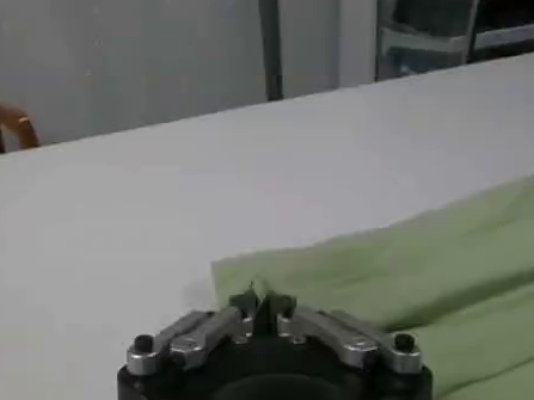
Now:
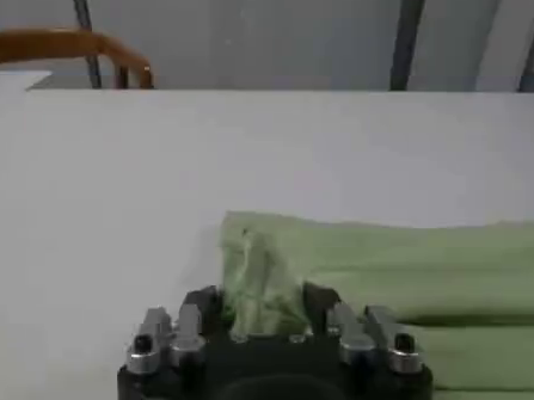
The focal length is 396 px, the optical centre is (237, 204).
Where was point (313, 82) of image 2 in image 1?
[197, 100]
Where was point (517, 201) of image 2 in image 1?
[451, 174]
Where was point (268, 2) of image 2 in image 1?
[133, 31]
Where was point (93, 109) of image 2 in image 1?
out of view
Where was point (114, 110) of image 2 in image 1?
[21, 178]
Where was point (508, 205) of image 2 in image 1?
[447, 181]
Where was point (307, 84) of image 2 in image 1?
[191, 102]
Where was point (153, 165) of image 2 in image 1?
[98, 229]
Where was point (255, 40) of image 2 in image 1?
[128, 69]
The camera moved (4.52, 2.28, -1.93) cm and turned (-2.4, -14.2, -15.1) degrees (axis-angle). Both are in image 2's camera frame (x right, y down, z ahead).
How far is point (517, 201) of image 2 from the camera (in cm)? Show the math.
Same point in image 1: (451, 174)
Lens distortion: small
Corrected for the turn = (451, 174) rotated by (2.4, 14.2, 15.1) degrees = (603, 233)
Disparity in x = 603 - 517 = 86 px
Pixels from centre = 603 - 237 = 366 px
Depth = (focal length * move right - pixels from centre * move ahead) / disparity = (396 * 4.52 - 366 * (-1.93)) / 86 = (1789.92 - (-706.38)) / 86 = 2496.3 / 86 = 29.0 cm
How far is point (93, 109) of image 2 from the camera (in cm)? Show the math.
Same point in image 1: out of view, so can't triangulate
Estimated depth ≈ 48.2 cm
